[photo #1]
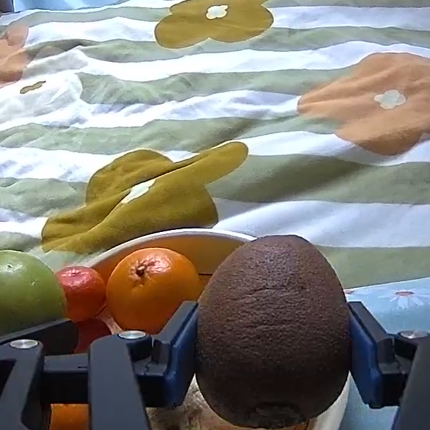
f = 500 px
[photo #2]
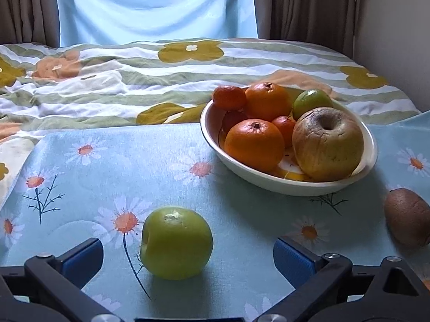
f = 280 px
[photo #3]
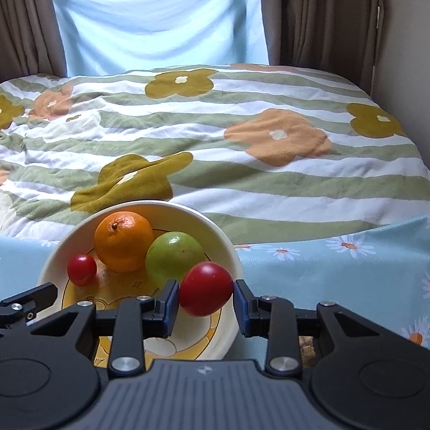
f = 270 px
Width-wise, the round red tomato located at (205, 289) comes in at 31 mm.
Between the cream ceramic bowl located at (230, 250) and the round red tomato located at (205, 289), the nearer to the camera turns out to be the round red tomato.
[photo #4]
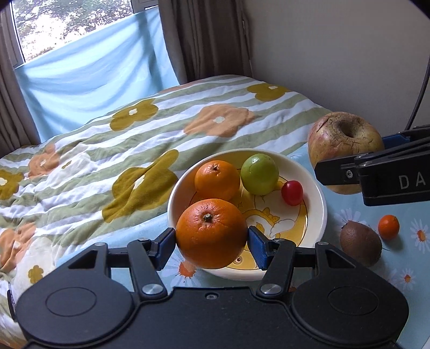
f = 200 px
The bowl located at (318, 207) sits 225 mm from the camera.
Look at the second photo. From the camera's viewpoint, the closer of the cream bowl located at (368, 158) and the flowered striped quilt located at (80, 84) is the cream bowl.
